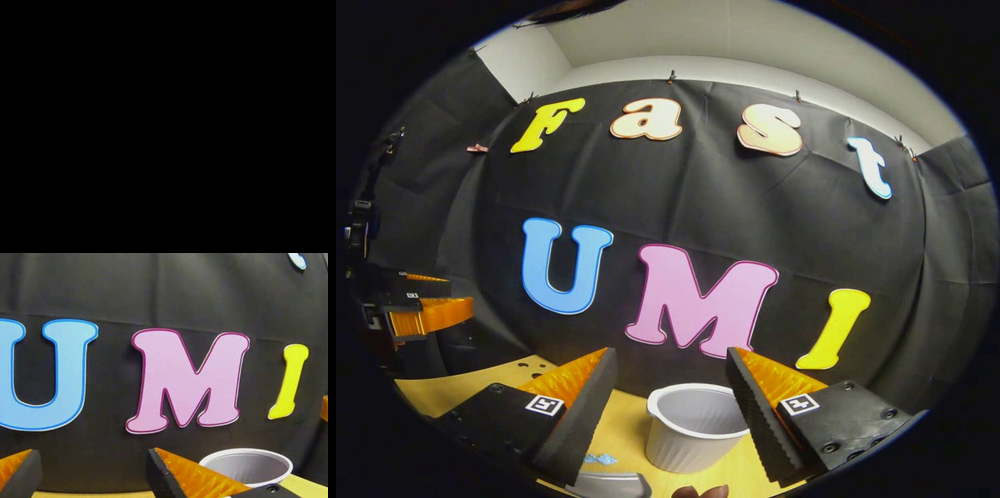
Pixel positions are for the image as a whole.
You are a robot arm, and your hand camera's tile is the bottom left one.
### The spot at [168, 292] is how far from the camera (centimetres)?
52.2 cm

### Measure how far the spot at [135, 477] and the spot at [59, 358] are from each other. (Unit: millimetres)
448 mm

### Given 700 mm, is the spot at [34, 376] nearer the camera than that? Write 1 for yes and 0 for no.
1

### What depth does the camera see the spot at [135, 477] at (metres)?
0.625 m

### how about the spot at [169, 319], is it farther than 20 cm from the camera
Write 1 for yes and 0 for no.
1

